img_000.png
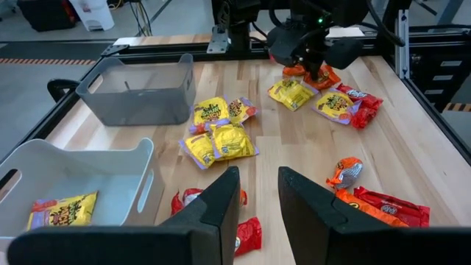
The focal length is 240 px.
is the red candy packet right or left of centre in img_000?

right

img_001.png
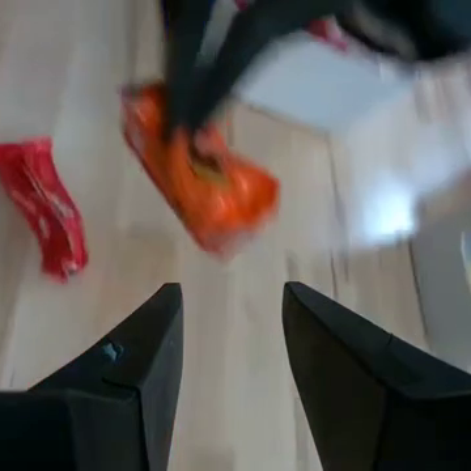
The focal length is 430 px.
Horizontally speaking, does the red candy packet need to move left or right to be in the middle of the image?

right

